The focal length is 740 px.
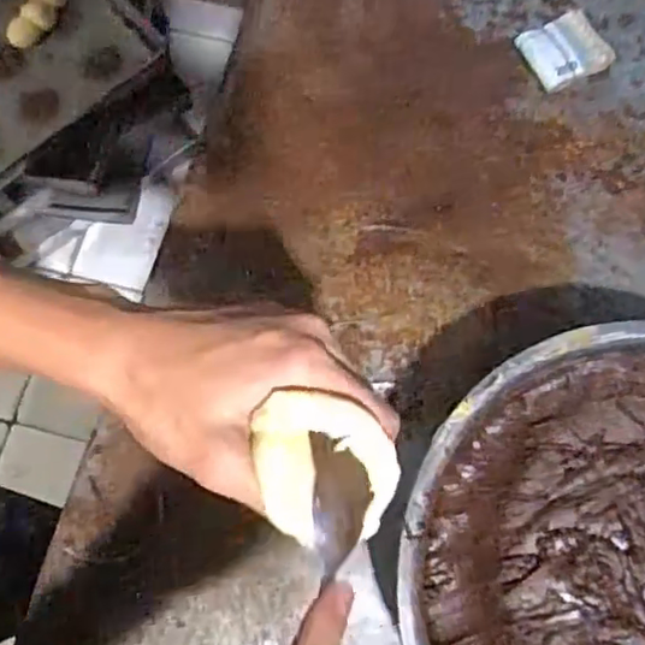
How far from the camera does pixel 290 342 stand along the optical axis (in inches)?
12.85

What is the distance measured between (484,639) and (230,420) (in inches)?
12.05

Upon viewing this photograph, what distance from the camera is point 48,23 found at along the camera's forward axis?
1.406 metres

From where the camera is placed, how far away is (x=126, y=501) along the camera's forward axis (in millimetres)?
622

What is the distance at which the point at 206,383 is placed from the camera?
315mm

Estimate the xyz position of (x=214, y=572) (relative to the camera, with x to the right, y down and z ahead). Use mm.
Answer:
(-86, 198, 600)

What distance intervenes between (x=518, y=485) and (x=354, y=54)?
0.472 metres

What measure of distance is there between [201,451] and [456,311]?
39.5cm

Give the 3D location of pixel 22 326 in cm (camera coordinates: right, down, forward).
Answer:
(-13.1, 0.2, 32.5)

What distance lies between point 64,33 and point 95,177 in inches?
10.89

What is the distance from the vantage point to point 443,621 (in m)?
0.526

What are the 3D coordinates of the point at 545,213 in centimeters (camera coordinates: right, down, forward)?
(21.4, -10.5, 70.5)

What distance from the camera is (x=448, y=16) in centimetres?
77.7

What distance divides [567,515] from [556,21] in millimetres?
502

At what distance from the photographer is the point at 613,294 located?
2.229 ft

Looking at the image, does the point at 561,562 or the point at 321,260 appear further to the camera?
the point at 321,260

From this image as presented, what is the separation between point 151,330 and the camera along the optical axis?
332 millimetres

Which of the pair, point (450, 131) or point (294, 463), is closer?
point (294, 463)

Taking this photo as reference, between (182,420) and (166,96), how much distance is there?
1.226m

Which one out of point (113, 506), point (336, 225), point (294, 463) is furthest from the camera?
point (336, 225)

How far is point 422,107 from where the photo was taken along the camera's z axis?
2.444ft

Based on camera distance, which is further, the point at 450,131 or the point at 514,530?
the point at 450,131

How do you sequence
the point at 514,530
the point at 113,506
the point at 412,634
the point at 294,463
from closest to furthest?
the point at 294,463, the point at 412,634, the point at 514,530, the point at 113,506
